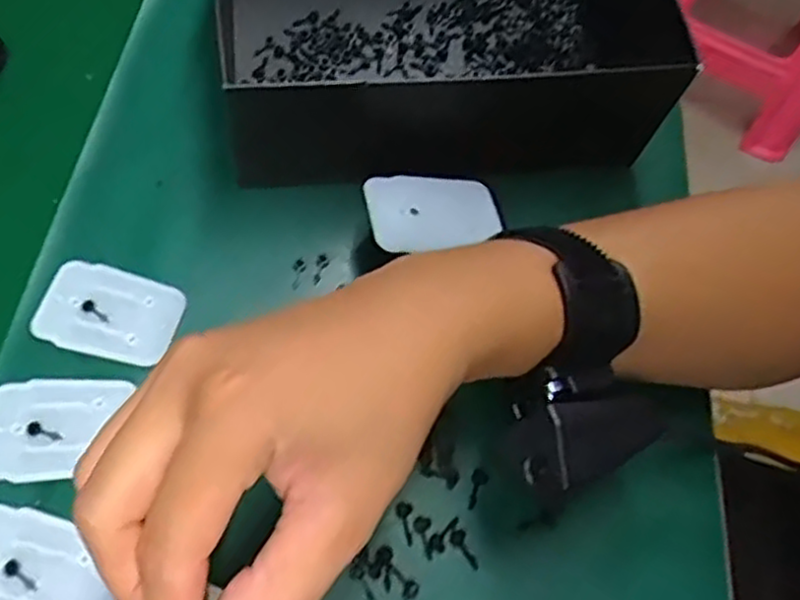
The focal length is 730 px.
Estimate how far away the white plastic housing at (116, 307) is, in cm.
36.3
